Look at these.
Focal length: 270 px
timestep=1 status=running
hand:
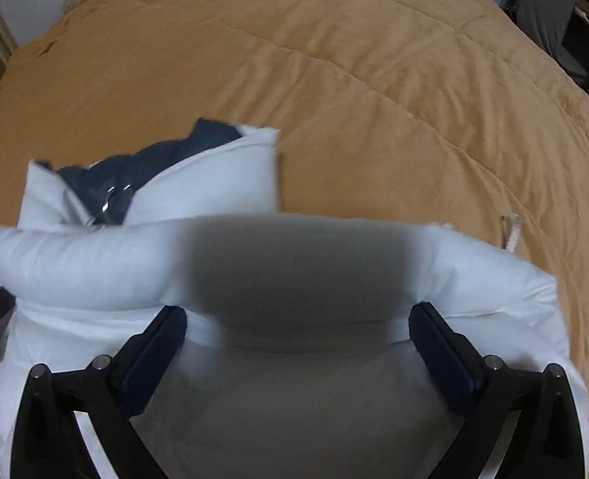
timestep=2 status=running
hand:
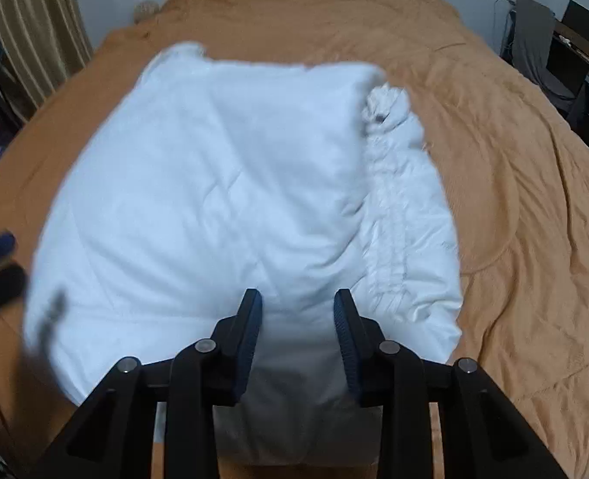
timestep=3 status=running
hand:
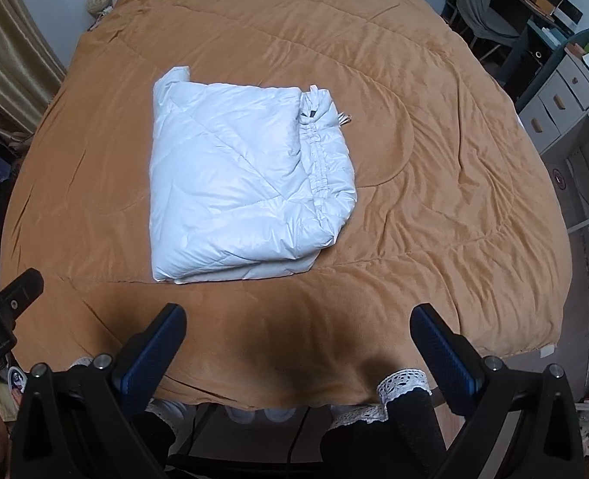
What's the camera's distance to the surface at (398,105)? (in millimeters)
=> That's 504mm.
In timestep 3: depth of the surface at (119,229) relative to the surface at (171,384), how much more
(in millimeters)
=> It's 75mm farther away.
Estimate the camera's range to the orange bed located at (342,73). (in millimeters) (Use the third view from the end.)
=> I'd say 240mm.
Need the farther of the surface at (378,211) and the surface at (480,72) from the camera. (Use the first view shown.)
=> It would be the surface at (480,72).
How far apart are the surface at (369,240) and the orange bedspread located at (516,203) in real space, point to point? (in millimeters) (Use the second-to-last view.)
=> The distance is about 280mm.
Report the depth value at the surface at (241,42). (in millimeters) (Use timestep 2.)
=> I'd estimate 409mm.
